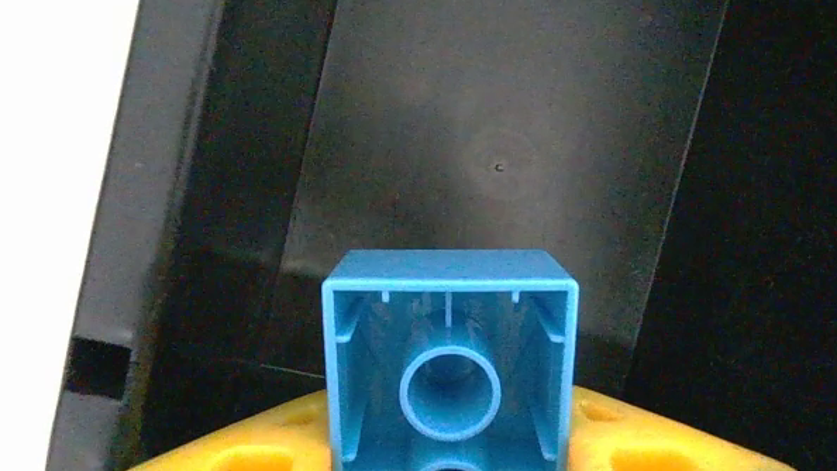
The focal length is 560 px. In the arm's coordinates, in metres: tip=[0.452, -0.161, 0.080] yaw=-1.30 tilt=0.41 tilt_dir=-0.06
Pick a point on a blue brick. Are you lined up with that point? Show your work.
Blue brick: at (451, 380)
Where the gripper would land: (447, 420)
Error right in the image ≈ 0.000 m
Error up in the image ≈ 0.009 m
Image right, in the arm's axes = (cos(yaw), sin(yaw)) = (cos(-1.30), sin(-1.30)) = (0.267, -0.964)
Image up, in the arm's axes = (-sin(yaw), cos(yaw)) = (0.964, 0.267)
Move = error right * image right + error up * image up = 0.000 * (0.267, -0.964) + 0.009 * (0.964, 0.267) = (0.009, 0.002) m
Goal = tip + move = (0.452, -0.161) + (0.009, 0.002) = (0.461, -0.159) m
Distance to move = sqrt(0.009^2 + 0.002^2) = 0.009 m
Lined up (within 0.02 m)? 0.009 < 0.02, so yes
